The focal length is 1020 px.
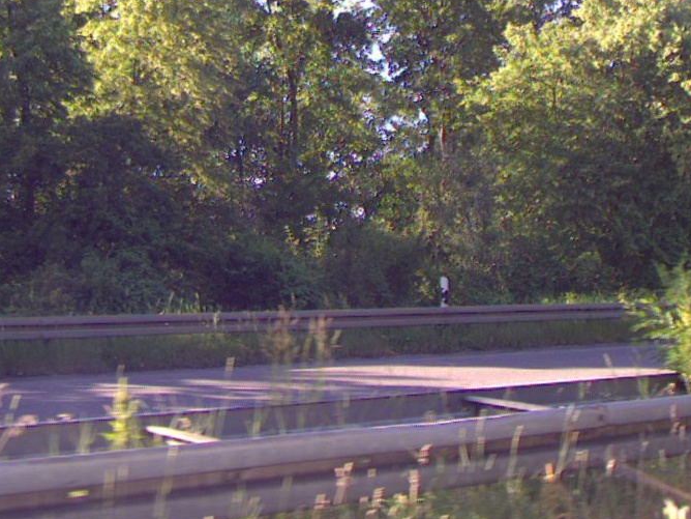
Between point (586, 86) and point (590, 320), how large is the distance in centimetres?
1082

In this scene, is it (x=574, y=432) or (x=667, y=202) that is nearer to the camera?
(x=574, y=432)

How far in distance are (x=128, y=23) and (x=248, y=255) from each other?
11.8 meters

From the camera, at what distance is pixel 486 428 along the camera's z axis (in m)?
4.85

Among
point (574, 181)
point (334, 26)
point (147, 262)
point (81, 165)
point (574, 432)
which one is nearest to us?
point (574, 432)

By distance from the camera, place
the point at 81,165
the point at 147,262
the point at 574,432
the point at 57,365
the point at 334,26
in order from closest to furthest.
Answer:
the point at 574,432
the point at 57,365
the point at 147,262
the point at 81,165
the point at 334,26

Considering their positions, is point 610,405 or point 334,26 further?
point 334,26

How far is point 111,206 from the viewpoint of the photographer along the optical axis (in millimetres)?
19677

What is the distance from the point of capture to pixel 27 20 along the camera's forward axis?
1989 centimetres

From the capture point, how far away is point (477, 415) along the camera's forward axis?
4703 mm

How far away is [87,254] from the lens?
17.6m

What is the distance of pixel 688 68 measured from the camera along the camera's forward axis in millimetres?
30163

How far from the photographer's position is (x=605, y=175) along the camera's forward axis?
29009 millimetres

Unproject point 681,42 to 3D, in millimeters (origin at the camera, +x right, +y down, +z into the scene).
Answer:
(8745, -5592, 29298)

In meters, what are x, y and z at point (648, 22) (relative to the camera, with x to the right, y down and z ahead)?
(7.85, -6.09, 28.98)

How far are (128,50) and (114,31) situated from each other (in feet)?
7.52

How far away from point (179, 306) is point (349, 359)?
2764 mm

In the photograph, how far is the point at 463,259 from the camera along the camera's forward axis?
28.4 meters

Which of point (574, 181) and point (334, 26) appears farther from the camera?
point (334, 26)

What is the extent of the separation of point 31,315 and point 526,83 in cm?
2532

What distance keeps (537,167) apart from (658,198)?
10.7ft

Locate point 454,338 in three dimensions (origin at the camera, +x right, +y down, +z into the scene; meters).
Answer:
(1.84, 1.35, 18.93)

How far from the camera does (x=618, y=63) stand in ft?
98.1
